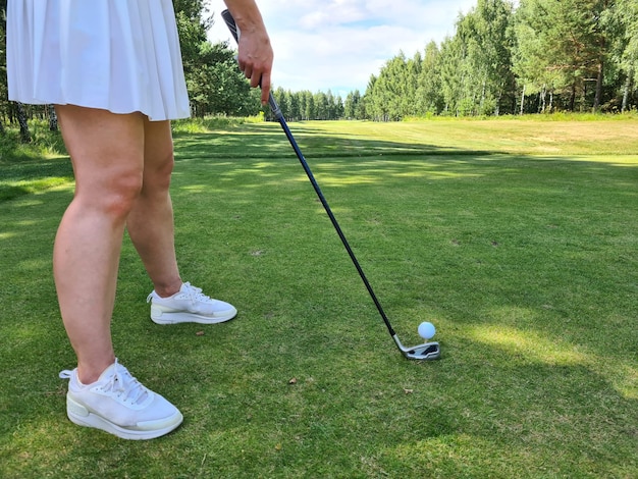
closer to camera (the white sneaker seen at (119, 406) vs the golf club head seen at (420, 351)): white sneaker
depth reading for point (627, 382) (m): 1.3
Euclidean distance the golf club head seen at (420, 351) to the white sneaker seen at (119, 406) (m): 0.7
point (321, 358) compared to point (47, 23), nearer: point (47, 23)
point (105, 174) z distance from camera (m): 1.2
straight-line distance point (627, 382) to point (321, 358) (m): 0.7
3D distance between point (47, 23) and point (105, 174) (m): 0.3
